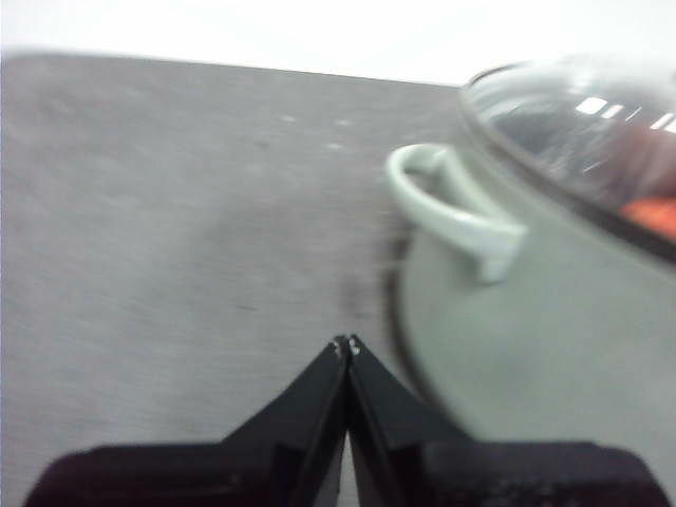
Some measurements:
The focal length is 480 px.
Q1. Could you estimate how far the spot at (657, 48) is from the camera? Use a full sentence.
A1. Relative to the camera, the spot at (657, 48) sits at a depth of 82.0 cm.

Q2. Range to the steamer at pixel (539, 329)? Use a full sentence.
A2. The estimated depth of the steamer at pixel (539, 329) from the camera is 17.9 cm.

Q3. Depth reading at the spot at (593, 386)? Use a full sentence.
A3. The camera's distance to the spot at (593, 386) comes out to 17.2 cm.

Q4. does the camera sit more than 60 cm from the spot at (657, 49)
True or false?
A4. True.

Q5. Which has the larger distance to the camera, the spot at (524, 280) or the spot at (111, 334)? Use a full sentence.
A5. Measured from the camera, the farther of the spot at (524, 280) and the spot at (111, 334) is the spot at (111, 334).

